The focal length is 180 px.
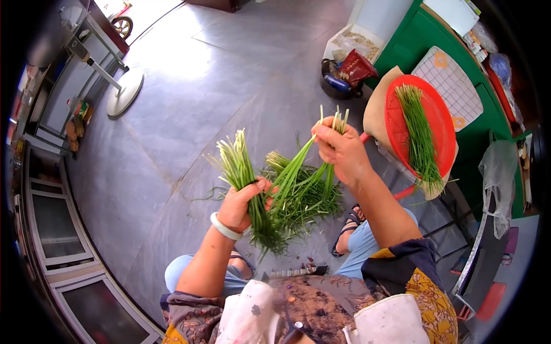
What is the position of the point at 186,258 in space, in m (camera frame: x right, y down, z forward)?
(-0.206, 0.213, 0.338)

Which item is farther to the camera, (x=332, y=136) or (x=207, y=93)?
(x=207, y=93)

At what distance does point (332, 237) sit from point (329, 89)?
0.729 m

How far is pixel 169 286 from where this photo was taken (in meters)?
0.280

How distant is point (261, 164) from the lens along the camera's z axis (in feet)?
2.605

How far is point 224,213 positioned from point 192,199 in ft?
1.709

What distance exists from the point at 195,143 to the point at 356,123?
2.635 feet

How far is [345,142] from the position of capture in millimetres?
251

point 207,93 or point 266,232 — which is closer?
point 266,232

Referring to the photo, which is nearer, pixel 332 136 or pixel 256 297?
pixel 256 297

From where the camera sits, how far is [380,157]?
2.561 feet

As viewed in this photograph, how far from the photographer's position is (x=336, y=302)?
0.203 m

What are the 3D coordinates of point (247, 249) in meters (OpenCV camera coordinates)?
(-0.118, 0.360, 0.714)

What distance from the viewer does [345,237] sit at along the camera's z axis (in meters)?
0.641

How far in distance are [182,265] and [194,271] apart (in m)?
0.094

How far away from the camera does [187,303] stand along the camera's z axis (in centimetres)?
21.6

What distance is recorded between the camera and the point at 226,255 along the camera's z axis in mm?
303

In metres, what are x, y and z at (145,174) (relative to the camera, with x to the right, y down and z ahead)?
(-0.687, 0.037, 0.762)

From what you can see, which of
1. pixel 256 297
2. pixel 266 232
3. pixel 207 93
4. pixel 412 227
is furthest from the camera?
pixel 207 93

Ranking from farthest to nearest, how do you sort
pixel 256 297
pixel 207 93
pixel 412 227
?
1. pixel 207 93
2. pixel 412 227
3. pixel 256 297

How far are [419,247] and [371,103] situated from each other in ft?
1.501

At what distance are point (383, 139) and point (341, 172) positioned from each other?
0.274 m

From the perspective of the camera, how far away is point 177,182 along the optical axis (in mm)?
762
